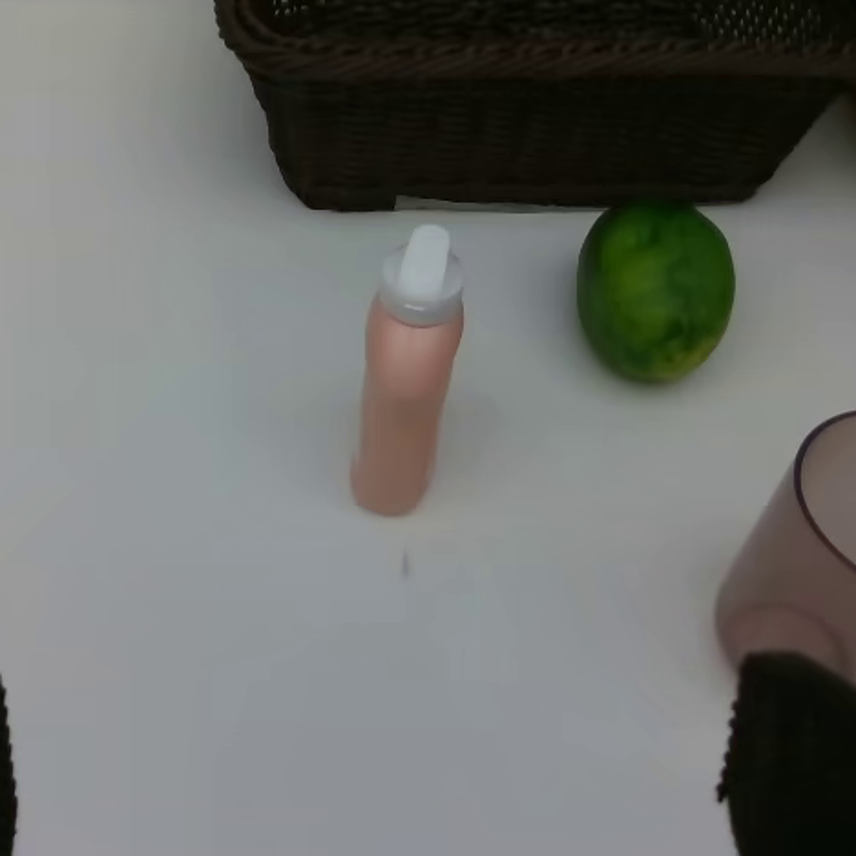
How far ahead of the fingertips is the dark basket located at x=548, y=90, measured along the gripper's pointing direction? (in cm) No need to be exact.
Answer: Still 39 cm.
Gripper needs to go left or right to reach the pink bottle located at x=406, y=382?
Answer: Should be right.
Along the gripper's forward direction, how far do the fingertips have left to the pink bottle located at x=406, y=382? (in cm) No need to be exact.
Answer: 24 cm more.
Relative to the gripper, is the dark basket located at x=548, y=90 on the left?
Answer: Nope.
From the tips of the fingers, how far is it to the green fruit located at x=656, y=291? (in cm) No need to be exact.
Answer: Estimated at 35 cm.
